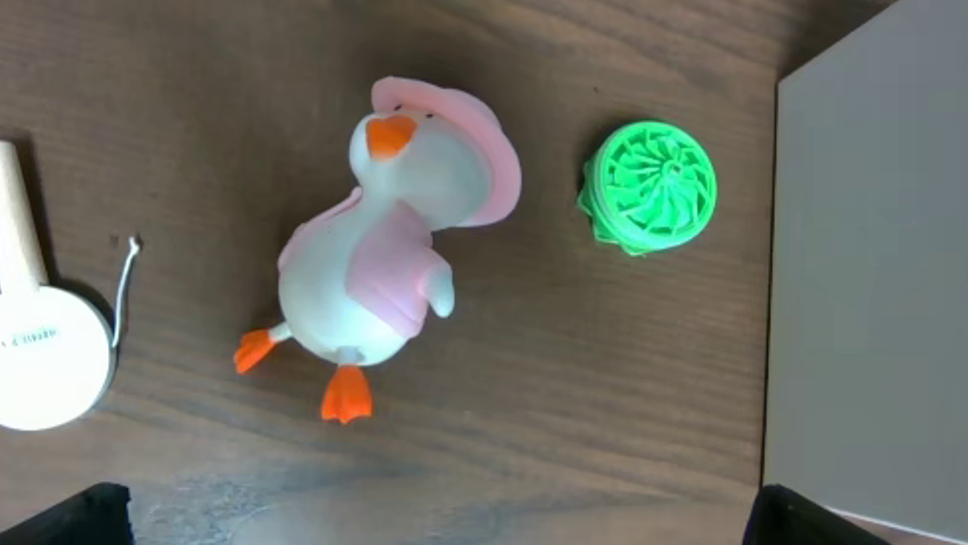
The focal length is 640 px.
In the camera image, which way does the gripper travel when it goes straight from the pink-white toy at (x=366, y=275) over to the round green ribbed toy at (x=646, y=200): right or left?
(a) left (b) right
(b) right
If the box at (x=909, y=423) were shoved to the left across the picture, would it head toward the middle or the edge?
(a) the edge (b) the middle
(b) the middle
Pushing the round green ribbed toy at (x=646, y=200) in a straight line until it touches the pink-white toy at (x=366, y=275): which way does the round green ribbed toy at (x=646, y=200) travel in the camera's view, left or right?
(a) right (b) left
(b) left
